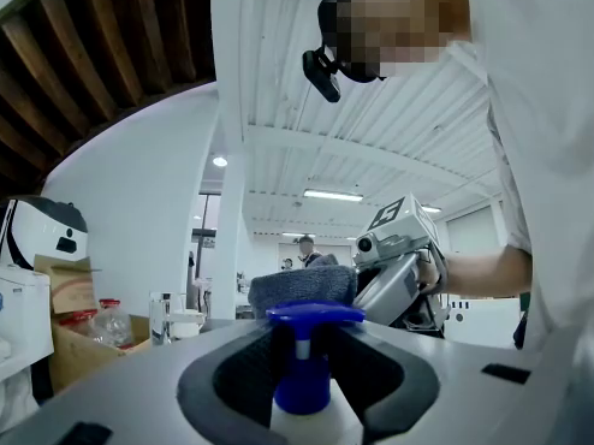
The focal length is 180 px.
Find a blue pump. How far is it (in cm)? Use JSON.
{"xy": [306, 338], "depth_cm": 8.5}
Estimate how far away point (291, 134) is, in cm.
220.9
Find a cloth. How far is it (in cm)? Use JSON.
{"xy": [302, 284], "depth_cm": 11.0}
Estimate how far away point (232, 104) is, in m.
1.504
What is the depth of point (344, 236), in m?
5.333
